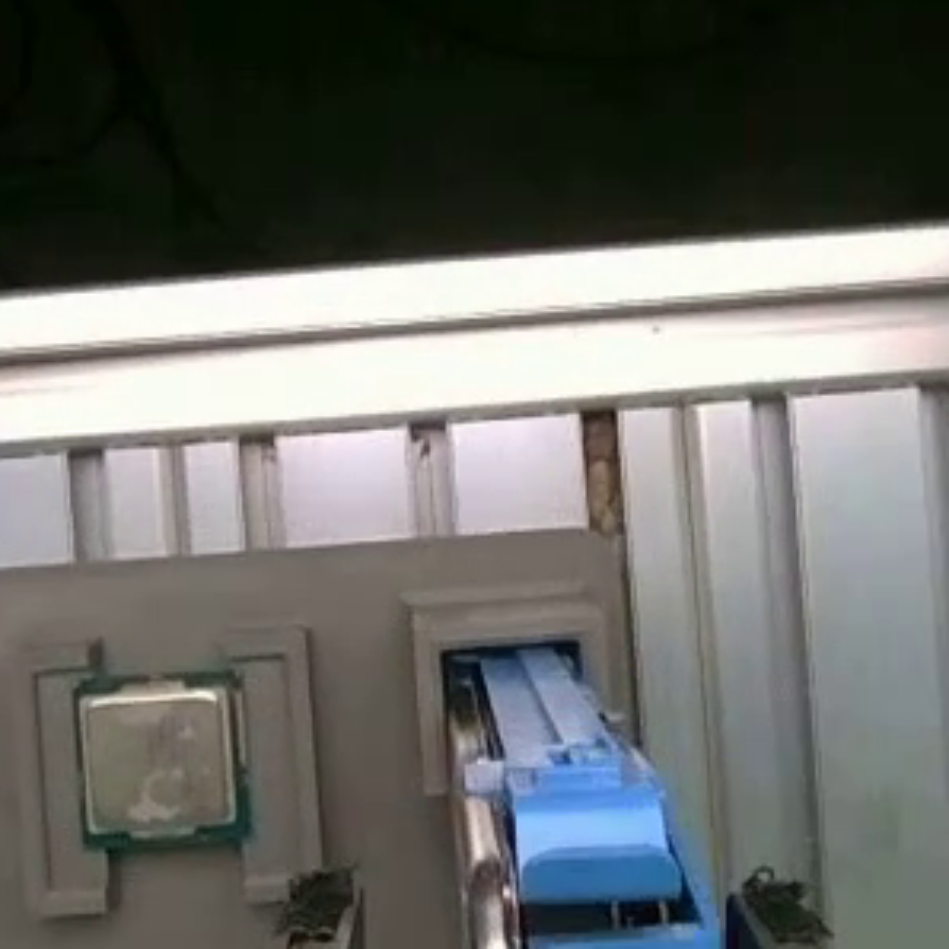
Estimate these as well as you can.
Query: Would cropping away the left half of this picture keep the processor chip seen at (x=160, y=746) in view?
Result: No.
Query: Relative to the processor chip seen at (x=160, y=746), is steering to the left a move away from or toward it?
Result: Toward.
